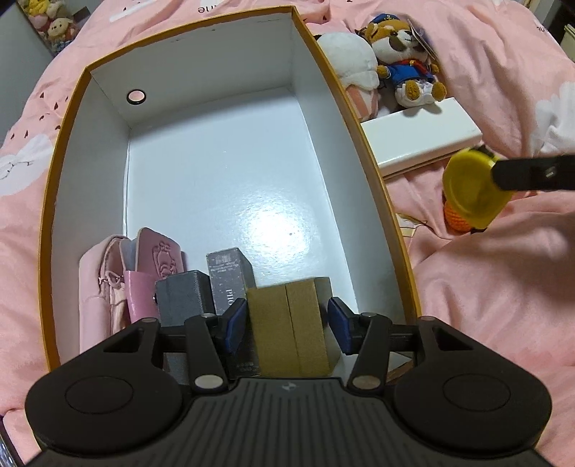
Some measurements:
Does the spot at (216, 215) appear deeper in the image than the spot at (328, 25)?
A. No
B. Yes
A

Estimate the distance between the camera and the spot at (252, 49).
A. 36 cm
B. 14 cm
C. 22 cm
C

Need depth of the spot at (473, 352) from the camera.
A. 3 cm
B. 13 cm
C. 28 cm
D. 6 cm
D

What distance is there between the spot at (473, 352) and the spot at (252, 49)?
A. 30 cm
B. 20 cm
A

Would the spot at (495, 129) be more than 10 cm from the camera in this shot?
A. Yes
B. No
A

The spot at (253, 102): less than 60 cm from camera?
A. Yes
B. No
A

